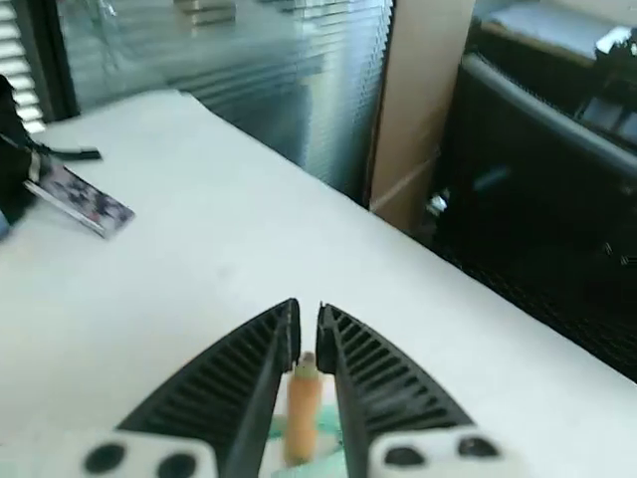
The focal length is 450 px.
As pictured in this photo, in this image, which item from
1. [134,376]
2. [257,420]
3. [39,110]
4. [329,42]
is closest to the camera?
[257,420]

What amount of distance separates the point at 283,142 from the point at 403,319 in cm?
67.8

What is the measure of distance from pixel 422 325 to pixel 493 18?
1.124 metres

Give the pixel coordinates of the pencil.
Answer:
(302, 408)

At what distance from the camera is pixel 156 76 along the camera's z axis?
0.742 m

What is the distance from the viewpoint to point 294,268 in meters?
0.497

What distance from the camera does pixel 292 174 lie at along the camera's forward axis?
0.620 metres

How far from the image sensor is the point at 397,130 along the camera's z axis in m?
1.173

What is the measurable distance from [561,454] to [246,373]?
0.394m

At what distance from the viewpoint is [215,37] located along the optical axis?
2.565 feet

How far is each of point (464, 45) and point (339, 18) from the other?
0.473 meters

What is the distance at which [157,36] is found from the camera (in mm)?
707

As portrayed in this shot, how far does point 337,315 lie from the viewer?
13.5cm

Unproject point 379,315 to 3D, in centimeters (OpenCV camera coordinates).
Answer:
(5.3, 7.9, 46.7)

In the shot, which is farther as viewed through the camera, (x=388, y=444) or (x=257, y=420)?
(x=257, y=420)

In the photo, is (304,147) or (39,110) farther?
(304,147)

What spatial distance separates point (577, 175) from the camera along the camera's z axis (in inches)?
18.11

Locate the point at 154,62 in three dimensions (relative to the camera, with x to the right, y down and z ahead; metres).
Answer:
(-0.282, -0.286, 0.727)
